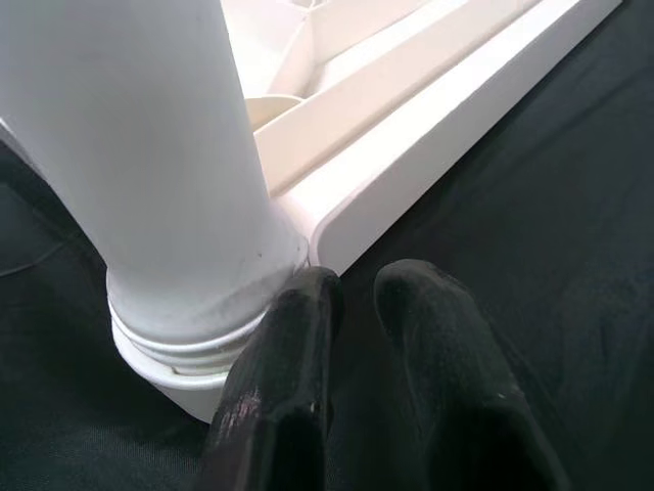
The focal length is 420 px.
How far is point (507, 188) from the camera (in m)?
0.184
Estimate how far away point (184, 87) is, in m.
0.064
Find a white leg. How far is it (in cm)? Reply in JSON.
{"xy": [121, 97], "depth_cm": 6.1}
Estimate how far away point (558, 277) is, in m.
0.153
